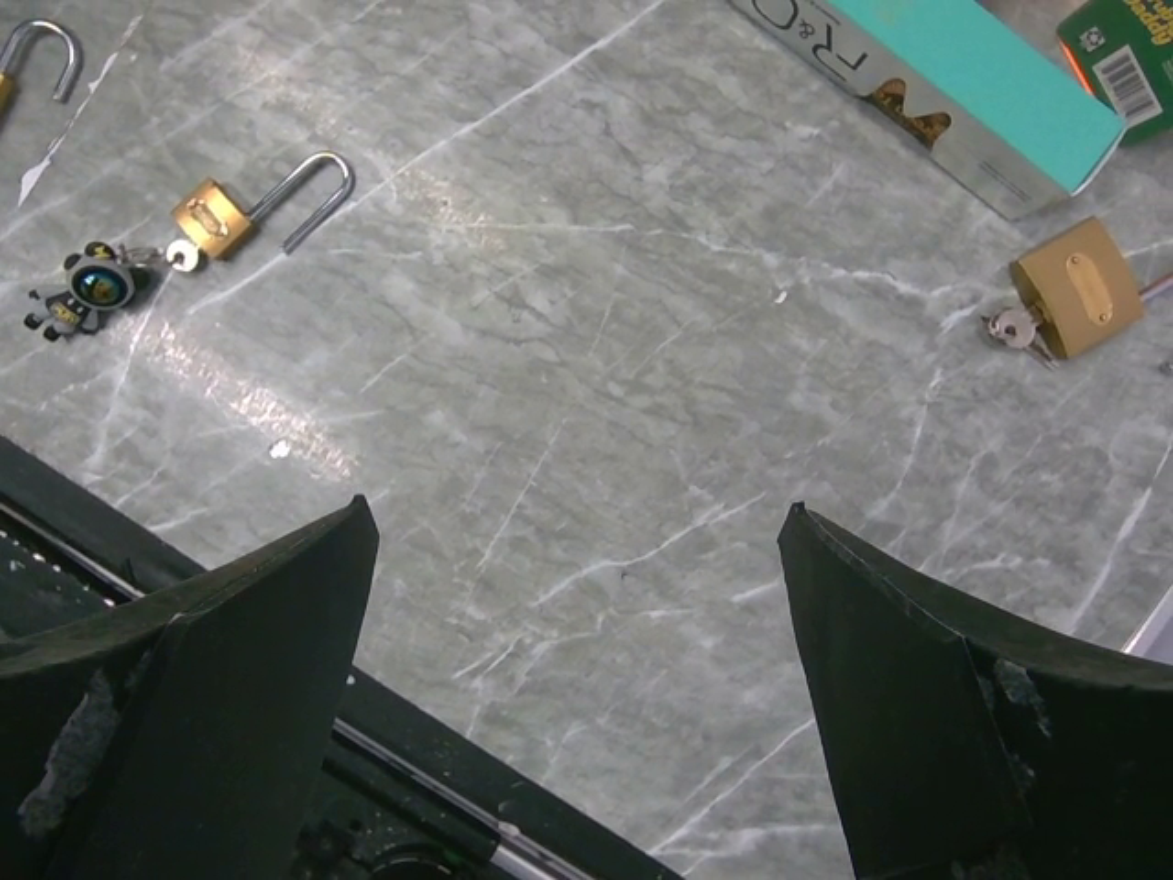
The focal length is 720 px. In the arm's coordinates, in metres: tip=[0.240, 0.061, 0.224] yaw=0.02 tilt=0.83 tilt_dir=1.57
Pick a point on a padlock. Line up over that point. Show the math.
Padlock: pixel (1076, 285)
Where the gripper would land: (583, 454)
Error right in the picture ≈ 0.245 m
Error up in the picture ≈ 0.084 m
Picture right, in the arm's axes = (cos(yaw), sin(yaw)) = (cos(0.02), sin(0.02)) = (1.000, 0.020)
Picture up, in the arm's axes = (-sin(yaw), cos(yaw)) = (-0.020, 1.000)
Move = error right × picture right + error up × picture up = 0.245 × (1.000, 0.020) + 0.084 × (-0.020, 1.000) = (0.243, 0.089) m
Target = tip + move = (0.240, 0.061) + (0.243, 0.089) = (0.483, 0.150) m
Distance to move = √(0.243² + 0.089²) = 0.259 m
Lined up to begin with (within 0.02 m)? 0.259 ≥ 0.02, so no
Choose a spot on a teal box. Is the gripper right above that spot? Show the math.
Teal box: pixel (999, 114)
Where the gripper would land: (583, 454)
Error right in the picture ≈ 0.185 m
Error up in the picture ≈ 0.153 m
Picture right, in the arm's axes = (cos(yaw), sin(yaw)) = (cos(0.02), sin(0.02)) = (1.000, 0.020)
Picture up, in the arm's axes = (-sin(yaw), cos(yaw)) = (-0.020, 1.000)
Move = error right × picture right + error up × picture up = 0.185 × (1.000, 0.020) + 0.153 × (-0.020, 1.000) = (0.182, 0.157) m
Target = tip + move = (0.240, 0.061) + (0.182, 0.157) = (0.422, 0.218) m
Distance to move = √(0.182² + 0.157²) = 0.240 m
Lined up (within 0.02 m)? 0.240 ≥ 0.02, so no
